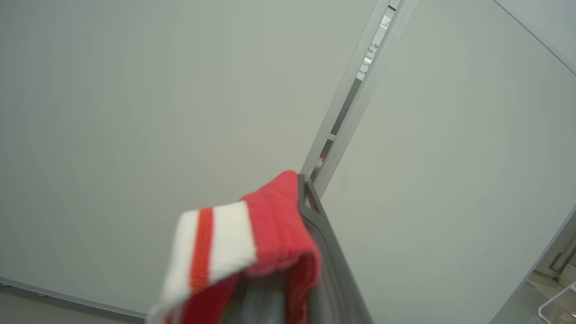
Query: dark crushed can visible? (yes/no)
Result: No.
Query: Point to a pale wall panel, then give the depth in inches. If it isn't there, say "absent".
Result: [134, 112], 19 inches
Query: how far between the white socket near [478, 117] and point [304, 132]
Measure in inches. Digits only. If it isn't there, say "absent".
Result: absent
